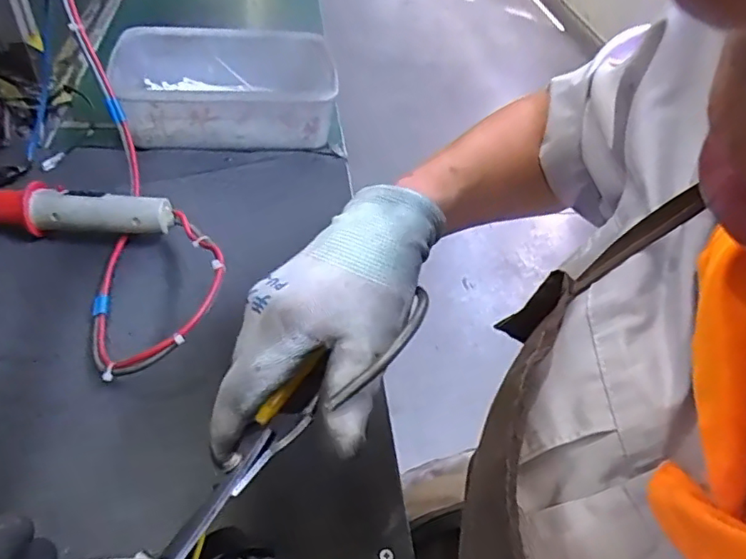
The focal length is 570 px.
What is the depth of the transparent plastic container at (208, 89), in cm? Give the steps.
Endpoints: (111, 87), (338, 90)
True span ≈ 24.9 cm
Span in pixels = sqrt((338 - 111)^2 + (90 - 87)^2) = 227 px
Depth = focal length * true span / span in pixels = 570 * 24.9 / 227 = 62.5 cm
